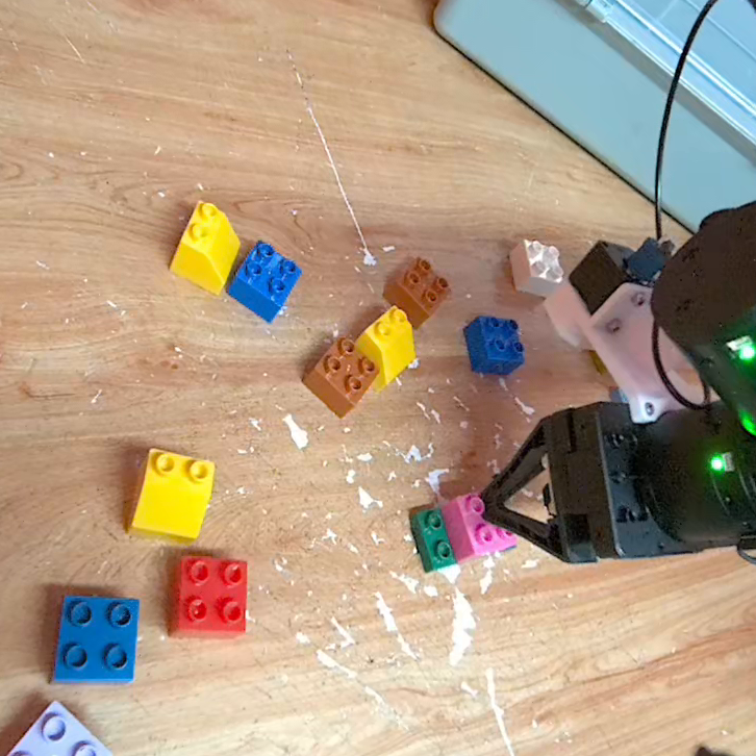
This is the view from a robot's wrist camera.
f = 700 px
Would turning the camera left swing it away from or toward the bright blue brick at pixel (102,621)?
Toward.
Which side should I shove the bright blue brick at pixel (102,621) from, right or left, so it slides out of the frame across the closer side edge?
Right.
